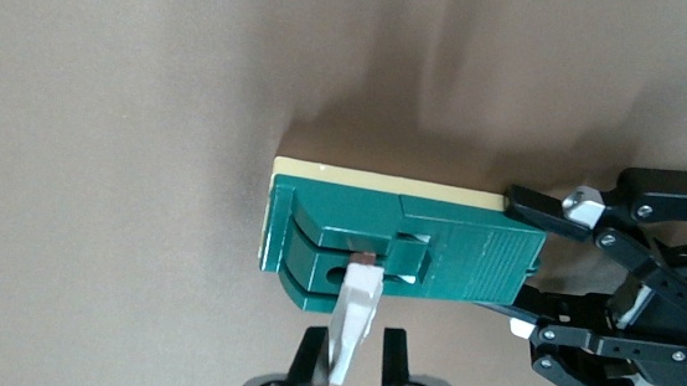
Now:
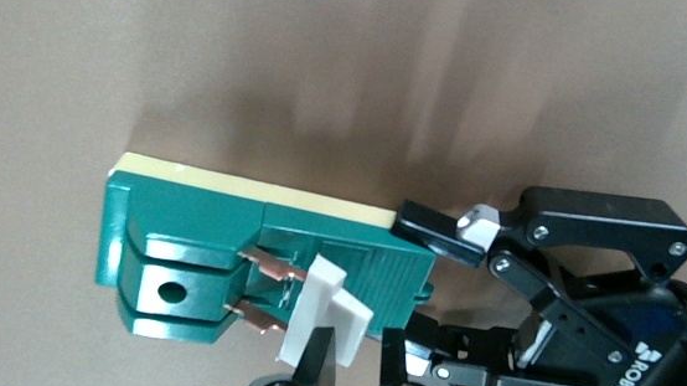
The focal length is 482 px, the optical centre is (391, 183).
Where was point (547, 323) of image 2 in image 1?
[646, 288]
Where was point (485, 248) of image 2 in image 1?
[591, 226]
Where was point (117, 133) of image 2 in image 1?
[269, 139]
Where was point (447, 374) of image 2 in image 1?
[552, 335]
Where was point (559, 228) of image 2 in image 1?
[662, 207]
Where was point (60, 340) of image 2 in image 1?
[214, 316]
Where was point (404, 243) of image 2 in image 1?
[519, 225]
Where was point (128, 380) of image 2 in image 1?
[267, 348]
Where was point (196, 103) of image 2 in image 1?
[335, 110]
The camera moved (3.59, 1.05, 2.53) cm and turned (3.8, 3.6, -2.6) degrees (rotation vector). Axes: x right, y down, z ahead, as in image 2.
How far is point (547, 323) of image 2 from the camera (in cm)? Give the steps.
Same point in image 1: (646, 288)
Lens distortion: small
Corrected for the turn = (646, 288) rotated by (-3.8, -3.6, 2.6) degrees = (607, 329)
Disparity in x = 607 - 547 = 60 px
Pixels from centre = 607 - 391 = 216 px
Depth = (focal length × move right - pixels from centre × move ahead) / disparity = (482 × 3.59 - 216 × 2.53) / 60 = (1730.38 - 546.48) / 60 = 1183.9 / 60 = 19.7 cm
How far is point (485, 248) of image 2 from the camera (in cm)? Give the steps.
Same point in image 1: (591, 226)
Lens distortion: small
Corrected for the turn = (591, 226) rotated by (-3.8, -3.6, 2.6) degrees = (555, 265)
Disparity in x = 555 - 485 = 70 px
Pixels from centre = 555 - 391 = 164 px
Depth = (focal length × move right - pixels from centre × move ahead) / disparity = (482 × 3.59 - 164 × 2.53) / 70 = (1730.38 - 414.92) / 70 = 1315.46 / 70 = 18.8 cm
